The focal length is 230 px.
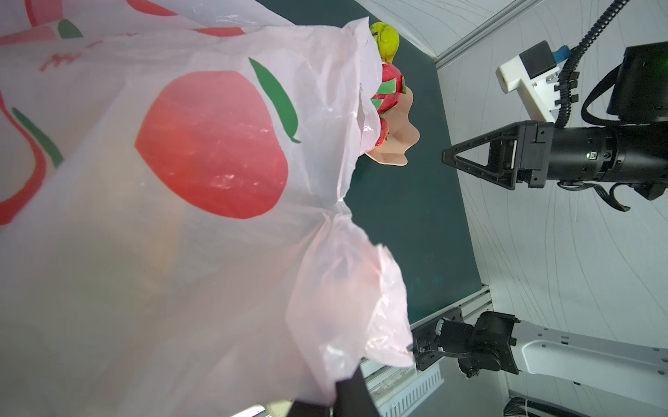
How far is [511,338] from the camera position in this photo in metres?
0.380

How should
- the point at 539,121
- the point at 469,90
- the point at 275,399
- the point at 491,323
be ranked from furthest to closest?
1. the point at 469,90
2. the point at 491,323
3. the point at 539,121
4. the point at 275,399

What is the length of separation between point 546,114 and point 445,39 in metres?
0.641

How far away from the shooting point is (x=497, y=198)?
680 mm

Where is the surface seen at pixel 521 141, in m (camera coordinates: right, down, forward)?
(0.196, -0.059, 0.239)

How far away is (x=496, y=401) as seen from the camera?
2.026 ft

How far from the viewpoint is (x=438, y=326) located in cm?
49.4

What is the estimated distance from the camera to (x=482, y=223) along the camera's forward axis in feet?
2.331

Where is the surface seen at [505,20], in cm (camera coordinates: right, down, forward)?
(49.7, -48.6, 66.2)

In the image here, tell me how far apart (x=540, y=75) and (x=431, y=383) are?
20.58 inches

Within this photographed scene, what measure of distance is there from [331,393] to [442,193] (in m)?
0.651

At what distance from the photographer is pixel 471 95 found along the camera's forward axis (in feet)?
2.424

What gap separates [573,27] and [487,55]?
18.2 centimetres

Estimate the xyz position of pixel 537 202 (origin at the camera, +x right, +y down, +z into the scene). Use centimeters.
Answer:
(54.3, -0.2, 61.3)

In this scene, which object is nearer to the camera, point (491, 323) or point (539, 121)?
point (539, 121)

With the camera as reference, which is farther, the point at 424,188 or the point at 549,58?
the point at 424,188

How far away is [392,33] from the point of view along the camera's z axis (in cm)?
44.4

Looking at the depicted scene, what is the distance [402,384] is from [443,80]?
0.839 metres

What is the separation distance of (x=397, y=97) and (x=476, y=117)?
425 millimetres

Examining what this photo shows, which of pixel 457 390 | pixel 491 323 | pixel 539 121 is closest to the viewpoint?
pixel 539 121

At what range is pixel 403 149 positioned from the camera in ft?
1.596

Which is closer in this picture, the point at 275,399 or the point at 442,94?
the point at 275,399

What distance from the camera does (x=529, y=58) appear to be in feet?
0.838
